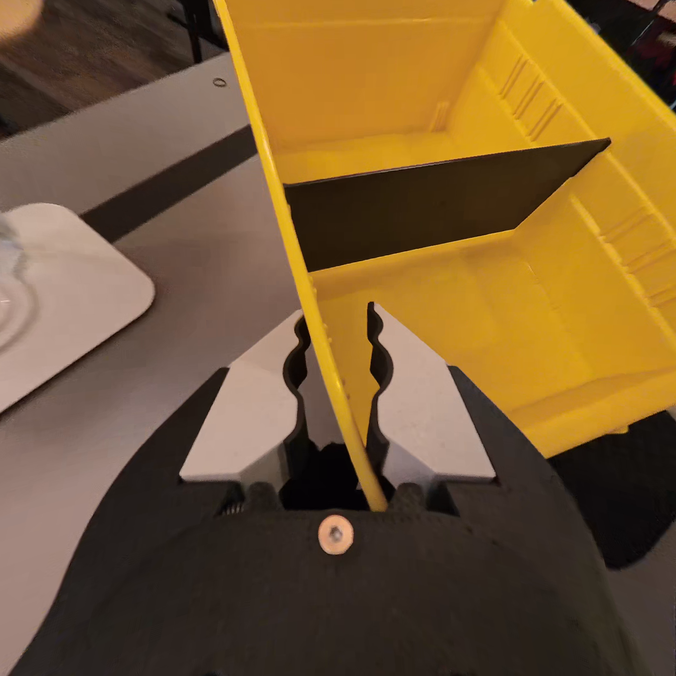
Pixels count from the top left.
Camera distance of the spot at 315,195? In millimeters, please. 142 millimeters
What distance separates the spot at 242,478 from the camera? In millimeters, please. 62 millimeters
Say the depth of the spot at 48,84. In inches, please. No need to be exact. 53 inches
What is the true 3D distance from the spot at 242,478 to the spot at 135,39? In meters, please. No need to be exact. 2.62 meters
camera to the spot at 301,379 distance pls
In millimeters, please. 111 millimeters
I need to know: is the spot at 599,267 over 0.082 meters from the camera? yep
